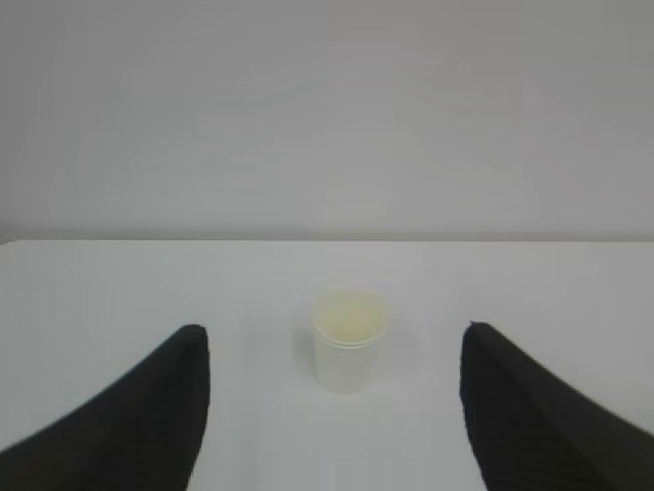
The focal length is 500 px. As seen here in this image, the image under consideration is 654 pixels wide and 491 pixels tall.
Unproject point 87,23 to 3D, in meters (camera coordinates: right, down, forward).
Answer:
(-0.251, -0.215, 0.530)

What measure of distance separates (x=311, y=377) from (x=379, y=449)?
0.316 feet

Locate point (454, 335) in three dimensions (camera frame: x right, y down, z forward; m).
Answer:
(0.142, 0.119, 0.563)

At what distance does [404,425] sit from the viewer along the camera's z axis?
0.470 meters

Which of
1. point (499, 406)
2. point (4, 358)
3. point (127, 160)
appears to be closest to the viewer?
point (499, 406)

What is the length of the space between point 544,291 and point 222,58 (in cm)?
47.5

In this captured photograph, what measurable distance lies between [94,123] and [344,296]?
1.218 feet

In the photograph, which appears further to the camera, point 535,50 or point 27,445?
point 535,50

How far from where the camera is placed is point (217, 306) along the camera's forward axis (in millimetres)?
572

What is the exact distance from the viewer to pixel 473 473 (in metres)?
0.435

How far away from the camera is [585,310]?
60.7 centimetres

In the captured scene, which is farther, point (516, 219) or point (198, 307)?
point (516, 219)

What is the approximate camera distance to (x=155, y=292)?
0.582 meters

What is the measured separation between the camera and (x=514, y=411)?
0.091 meters

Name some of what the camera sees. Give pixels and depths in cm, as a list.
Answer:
- cup (347, 353): 45.0 cm
- worktop (124, 287): 58.4 cm

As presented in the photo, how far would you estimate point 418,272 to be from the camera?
644 millimetres

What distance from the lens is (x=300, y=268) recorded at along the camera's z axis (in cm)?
63.5

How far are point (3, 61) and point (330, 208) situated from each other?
0.415m
